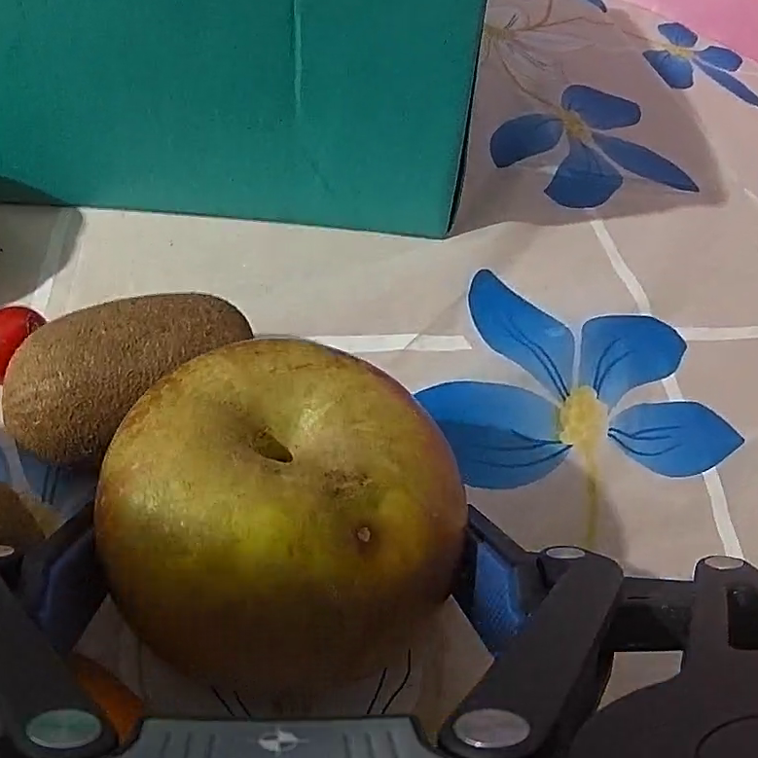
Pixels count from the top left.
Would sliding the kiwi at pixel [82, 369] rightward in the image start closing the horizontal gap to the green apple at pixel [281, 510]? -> yes
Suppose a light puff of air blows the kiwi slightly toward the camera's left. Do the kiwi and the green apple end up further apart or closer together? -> further apart
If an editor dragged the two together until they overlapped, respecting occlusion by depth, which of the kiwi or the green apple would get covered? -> the kiwi
